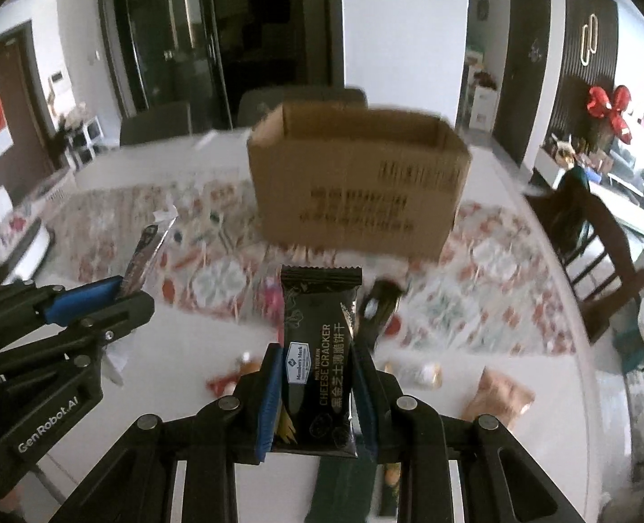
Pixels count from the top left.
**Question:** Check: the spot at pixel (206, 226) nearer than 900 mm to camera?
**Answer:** yes

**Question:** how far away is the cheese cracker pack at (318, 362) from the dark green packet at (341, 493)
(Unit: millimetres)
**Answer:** around 144 mm

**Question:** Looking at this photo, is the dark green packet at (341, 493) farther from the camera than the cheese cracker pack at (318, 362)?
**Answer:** yes

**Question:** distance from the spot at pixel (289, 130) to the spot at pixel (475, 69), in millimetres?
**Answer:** around 3744 mm

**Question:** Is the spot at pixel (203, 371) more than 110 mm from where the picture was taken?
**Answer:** yes

